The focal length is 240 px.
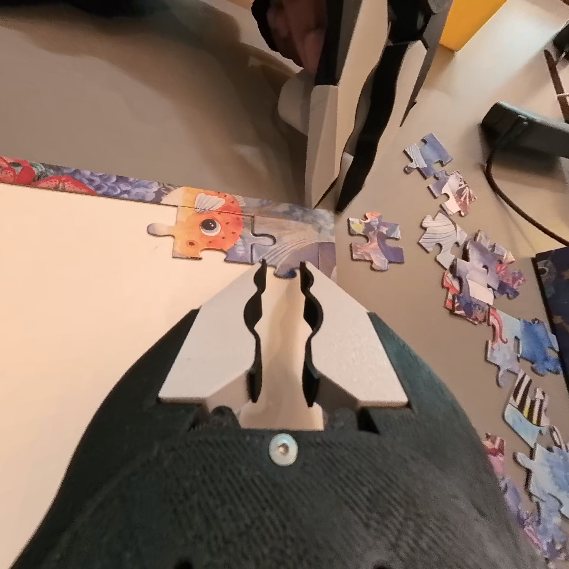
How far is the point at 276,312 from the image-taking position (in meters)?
0.153

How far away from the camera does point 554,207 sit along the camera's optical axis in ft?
0.866

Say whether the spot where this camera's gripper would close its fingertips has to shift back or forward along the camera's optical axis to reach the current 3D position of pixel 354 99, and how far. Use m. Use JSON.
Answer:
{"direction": "back", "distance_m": 0.027}

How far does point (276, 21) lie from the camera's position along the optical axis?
0.506 ft

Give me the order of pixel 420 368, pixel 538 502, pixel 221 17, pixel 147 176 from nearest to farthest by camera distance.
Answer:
pixel 420 368 < pixel 147 176 < pixel 538 502 < pixel 221 17

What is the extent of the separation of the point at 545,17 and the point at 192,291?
675 mm

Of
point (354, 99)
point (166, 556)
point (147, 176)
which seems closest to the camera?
point (166, 556)

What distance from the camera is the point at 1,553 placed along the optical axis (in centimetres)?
9.7

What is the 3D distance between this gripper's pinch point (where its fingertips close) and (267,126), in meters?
0.113

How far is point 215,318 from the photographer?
0.090 m

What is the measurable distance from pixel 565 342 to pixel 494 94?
28.9 cm

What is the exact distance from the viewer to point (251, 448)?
0.050 meters

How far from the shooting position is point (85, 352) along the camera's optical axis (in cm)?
12.1

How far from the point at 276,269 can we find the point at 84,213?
0.378 feet

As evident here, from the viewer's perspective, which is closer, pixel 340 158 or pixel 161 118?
pixel 340 158

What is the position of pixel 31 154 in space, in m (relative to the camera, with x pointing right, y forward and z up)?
(-0.143, 0.135, 0.073)

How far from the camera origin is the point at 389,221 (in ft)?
0.647

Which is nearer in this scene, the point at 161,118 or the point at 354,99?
the point at 354,99

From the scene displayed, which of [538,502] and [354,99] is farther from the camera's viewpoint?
[538,502]

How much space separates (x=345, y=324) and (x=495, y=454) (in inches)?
7.37

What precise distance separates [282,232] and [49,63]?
0.179 m

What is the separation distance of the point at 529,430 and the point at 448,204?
0.193m

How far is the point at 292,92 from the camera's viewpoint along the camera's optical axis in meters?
0.148

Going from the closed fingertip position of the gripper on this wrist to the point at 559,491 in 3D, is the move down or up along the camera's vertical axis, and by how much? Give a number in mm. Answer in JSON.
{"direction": "down", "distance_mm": 167}

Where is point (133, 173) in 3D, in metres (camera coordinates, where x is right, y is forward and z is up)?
(-0.094, 0.148, 0.069)

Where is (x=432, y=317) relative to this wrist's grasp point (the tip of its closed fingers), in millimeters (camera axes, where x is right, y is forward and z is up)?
(115, 33, -40)

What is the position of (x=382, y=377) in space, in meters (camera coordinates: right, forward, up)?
(0.028, 0.069, -0.027)
